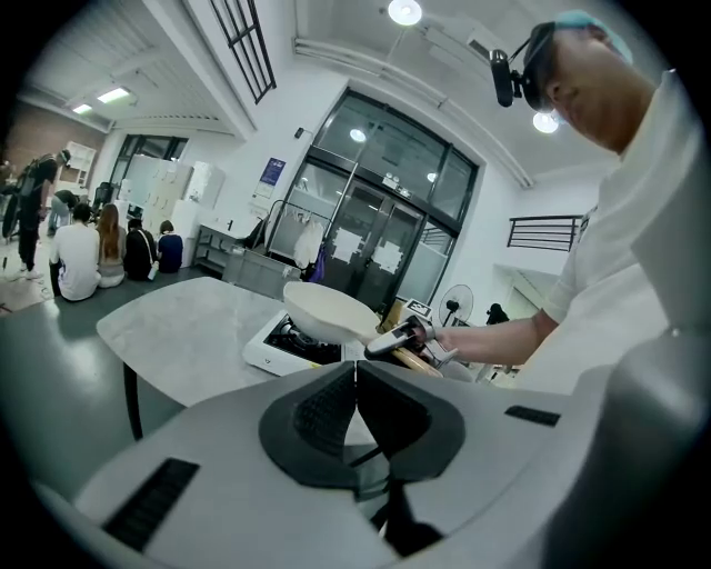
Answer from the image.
1. For this image, determine the depth of the stove. [m] Just the number.
0.40
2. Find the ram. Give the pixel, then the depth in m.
no ram in view
